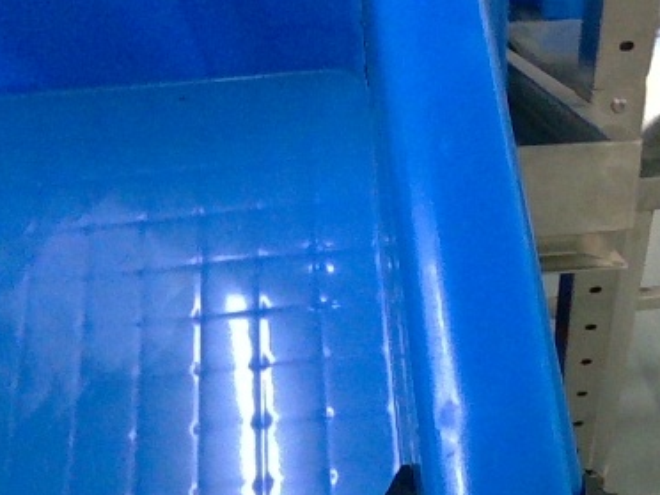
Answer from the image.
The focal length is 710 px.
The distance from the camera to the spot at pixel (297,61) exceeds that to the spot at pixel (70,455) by 0.049 m.
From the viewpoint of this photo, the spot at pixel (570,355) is 0.777 m away.
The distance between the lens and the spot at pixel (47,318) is 0.267 m.
